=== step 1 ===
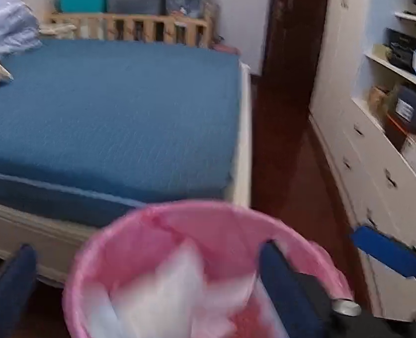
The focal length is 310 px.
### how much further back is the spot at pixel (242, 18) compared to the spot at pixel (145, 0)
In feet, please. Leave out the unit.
2.6

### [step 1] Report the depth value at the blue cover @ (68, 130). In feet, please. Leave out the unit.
2.5

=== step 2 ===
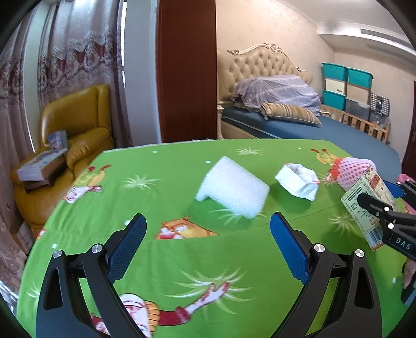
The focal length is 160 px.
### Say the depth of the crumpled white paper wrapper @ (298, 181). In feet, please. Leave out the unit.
0.7

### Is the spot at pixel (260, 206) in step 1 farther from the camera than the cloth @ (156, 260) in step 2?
Yes

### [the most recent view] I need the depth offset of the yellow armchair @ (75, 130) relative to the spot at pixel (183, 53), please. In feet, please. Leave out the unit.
1.5

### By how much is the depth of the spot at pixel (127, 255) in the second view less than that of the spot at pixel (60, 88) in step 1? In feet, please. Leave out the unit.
3.1

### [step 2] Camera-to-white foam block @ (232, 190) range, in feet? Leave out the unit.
0.7

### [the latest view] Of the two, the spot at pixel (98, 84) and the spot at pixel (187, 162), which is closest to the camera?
spot at pixel (187, 162)

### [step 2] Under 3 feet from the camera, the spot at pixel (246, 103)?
No

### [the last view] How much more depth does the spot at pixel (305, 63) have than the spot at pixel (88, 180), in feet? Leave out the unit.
6.0

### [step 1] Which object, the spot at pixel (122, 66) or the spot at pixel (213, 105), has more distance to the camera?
spot at pixel (122, 66)

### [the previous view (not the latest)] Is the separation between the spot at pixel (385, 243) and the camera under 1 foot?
Yes

